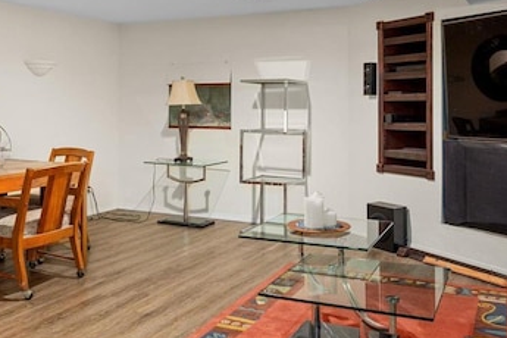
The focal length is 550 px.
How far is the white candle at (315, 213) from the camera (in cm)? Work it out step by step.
Edges: (314, 192), (313, 229)
True span ≈ 20.1 cm
Span in pixels = √((314 − 313)² + (229 − 192)²) = 37 px
Distance = focal length × true span ÷ span in pixels = 550 × 20.1 ÷ 37 = 298.8 cm
